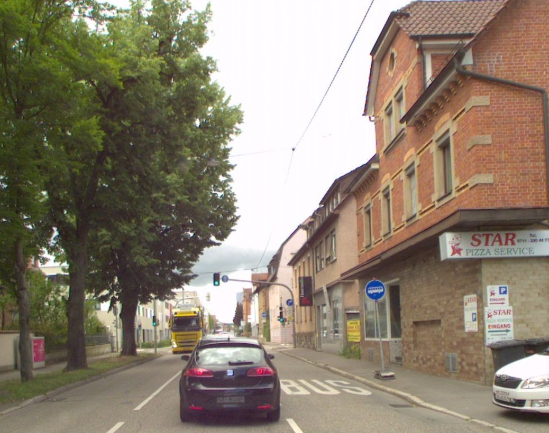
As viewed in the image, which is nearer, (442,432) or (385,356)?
(442,432)

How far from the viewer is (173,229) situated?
106ft

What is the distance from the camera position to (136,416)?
8.83m

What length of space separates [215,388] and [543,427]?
486cm

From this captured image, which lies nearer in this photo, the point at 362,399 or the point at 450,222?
the point at 362,399

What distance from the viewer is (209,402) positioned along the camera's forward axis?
25.3 ft

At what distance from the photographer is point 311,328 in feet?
119

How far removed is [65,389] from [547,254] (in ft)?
43.5

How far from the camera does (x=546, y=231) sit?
12840 mm

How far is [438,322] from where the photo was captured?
49.9 ft

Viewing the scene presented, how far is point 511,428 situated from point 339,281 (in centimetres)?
1932

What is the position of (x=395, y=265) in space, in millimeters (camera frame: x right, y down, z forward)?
(4182, 1817, 18708)

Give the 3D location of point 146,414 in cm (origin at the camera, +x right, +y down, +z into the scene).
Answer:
(-245, 367, 904)

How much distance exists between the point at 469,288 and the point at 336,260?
15238 mm

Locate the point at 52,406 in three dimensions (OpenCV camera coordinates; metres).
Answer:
(-5.16, 4.28, 10.81)

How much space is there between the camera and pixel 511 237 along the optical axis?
1272 centimetres

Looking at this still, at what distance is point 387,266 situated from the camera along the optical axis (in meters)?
19.5

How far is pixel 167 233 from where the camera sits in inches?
1325

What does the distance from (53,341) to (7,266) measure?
1468 cm

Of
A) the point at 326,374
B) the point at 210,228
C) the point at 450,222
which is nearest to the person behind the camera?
the point at 450,222

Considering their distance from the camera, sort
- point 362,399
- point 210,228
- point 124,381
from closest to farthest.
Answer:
1. point 362,399
2. point 124,381
3. point 210,228

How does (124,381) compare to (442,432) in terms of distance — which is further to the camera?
(124,381)

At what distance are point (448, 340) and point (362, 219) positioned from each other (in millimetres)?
9757
